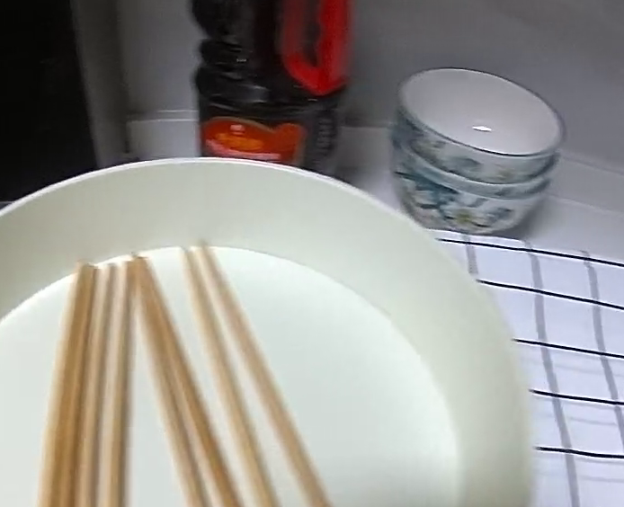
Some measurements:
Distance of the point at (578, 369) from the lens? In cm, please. Somewhere near 32.3 cm.
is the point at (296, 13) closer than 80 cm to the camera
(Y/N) Y.
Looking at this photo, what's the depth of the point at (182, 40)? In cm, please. Estimated at 41.1 cm.
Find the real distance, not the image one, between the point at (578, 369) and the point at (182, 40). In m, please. Approximately 0.373 m.
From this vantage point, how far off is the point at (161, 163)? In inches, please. Approximately 11.9 in.
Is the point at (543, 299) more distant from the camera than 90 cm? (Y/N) N.
